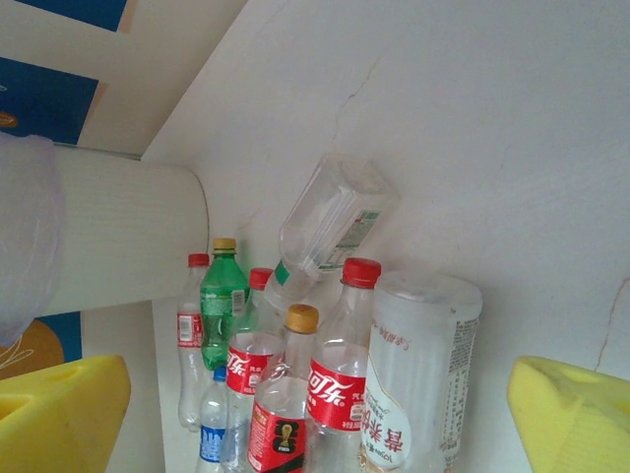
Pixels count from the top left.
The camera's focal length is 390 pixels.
1. Which way across the photo must the wide white-labelled bottle at pixel x=418, y=384 be dragged so that it reaches the green bottle at pixel x=222, y=297? Answer right or left.
left
2. Relative to where the wide white-labelled bottle at pixel x=418, y=384 is in the frame, is the green bottle at pixel x=222, y=297 up or down?
up
3. If the wide white-labelled bottle at pixel x=418, y=384 is the reference, is the green bottle at pixel x=222, y=297 farther from the camera or closer?
farther
